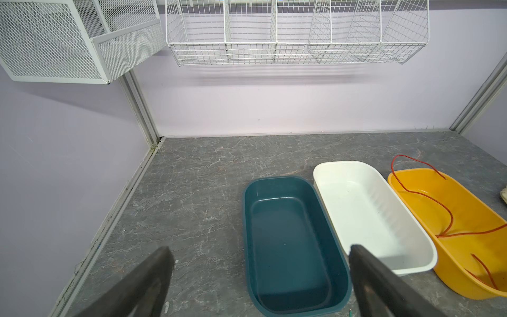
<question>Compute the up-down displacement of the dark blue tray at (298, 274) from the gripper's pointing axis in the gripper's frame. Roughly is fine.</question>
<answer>down: 10 inches</answer>
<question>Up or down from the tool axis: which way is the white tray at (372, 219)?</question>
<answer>down</answer>
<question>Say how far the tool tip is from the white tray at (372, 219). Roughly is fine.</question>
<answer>~17 inches</answer>
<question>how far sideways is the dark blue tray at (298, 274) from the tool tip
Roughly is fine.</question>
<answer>right: 3 inches</answer>
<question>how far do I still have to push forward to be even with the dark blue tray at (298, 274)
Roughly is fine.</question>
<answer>~6 inches</answer>
